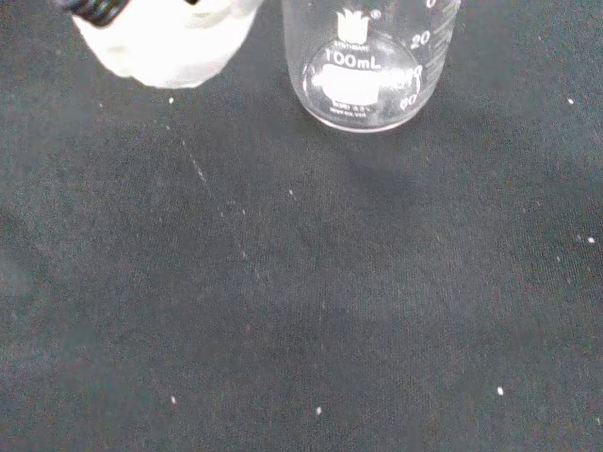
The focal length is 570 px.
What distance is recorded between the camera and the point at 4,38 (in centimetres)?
20.1

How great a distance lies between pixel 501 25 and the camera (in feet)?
0.699

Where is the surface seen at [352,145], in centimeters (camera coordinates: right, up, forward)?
(1.6, 2.6, 18.5)

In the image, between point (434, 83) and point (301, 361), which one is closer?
point (301, 361)

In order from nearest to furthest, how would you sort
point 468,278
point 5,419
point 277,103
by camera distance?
point 5,419 < point 468,278 < point 277,103

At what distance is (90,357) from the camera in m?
0.149

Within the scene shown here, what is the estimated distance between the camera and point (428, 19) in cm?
15.2

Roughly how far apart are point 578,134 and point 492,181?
0.037m

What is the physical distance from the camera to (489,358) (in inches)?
6.03

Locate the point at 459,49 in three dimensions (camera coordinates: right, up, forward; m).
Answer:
(0.055, 0.063, 0.206)

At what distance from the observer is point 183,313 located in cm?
15.6

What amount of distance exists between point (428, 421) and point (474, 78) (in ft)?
0.386

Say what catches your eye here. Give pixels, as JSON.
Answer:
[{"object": "beaker", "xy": [369, 69]}]

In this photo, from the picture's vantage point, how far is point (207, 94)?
0.192 meters

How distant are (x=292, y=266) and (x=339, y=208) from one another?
0.024 metres

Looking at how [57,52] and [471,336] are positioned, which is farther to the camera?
[57,52]

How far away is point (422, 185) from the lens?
0.178 meters

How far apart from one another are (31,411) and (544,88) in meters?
0.185
